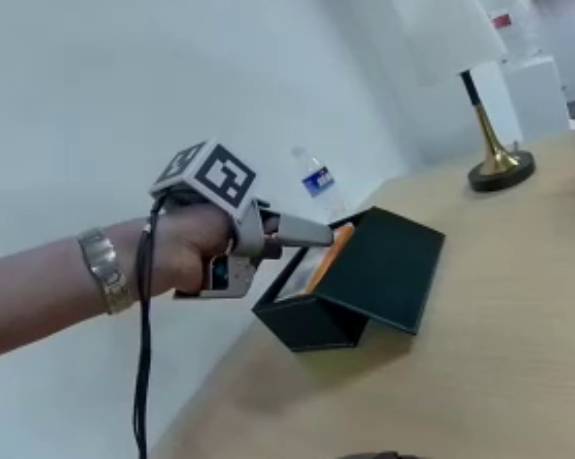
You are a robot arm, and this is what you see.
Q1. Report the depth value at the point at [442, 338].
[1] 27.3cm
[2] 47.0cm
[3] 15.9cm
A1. [1] 27.3cm

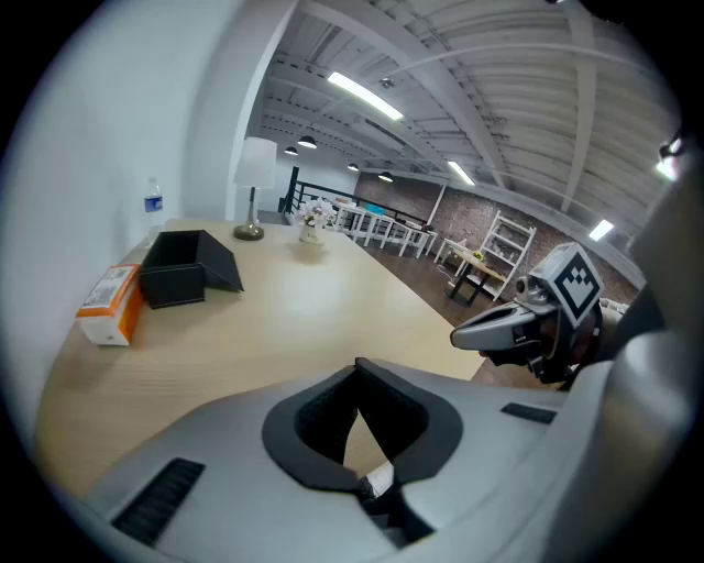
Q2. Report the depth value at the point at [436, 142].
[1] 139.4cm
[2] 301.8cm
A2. [2] 301.8cm

